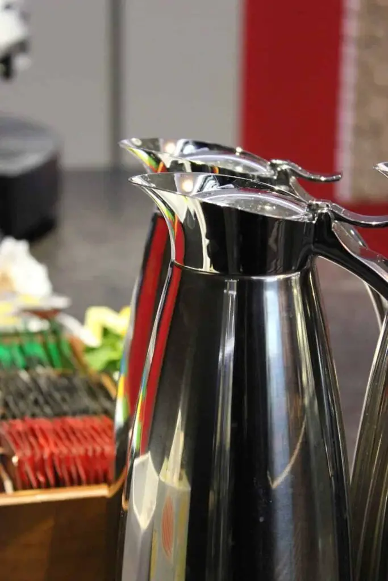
From the camera's viewpoint, the closer of the stainless steel jug seen at <161, 247> and the jug lid seen at <231, 222> is the jug lid.
Straight-line distance, the jug lid seen at <231, 222> to the stainless steel jug seen at <161, 247>: 13.4 cm.
In camera coordinates, the red packet seen at <75, 451> has a depth of 82.5 cm.
